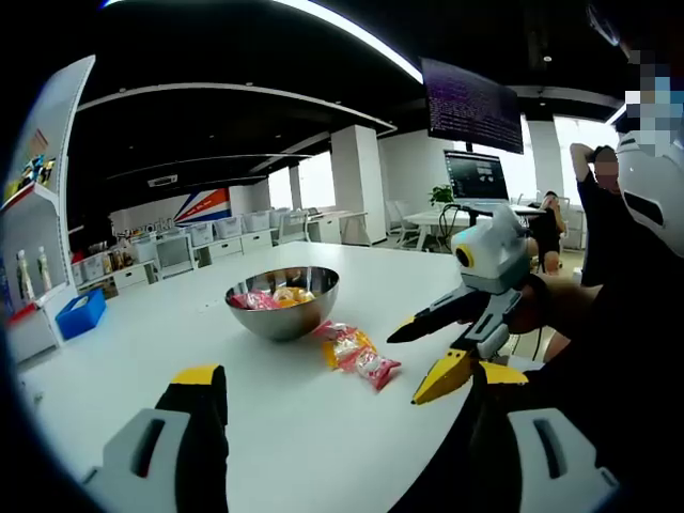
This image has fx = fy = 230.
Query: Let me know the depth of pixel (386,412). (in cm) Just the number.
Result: 20.0
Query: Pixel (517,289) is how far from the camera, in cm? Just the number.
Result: 18.2
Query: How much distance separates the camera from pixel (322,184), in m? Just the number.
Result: 5.651
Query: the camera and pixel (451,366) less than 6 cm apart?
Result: No.
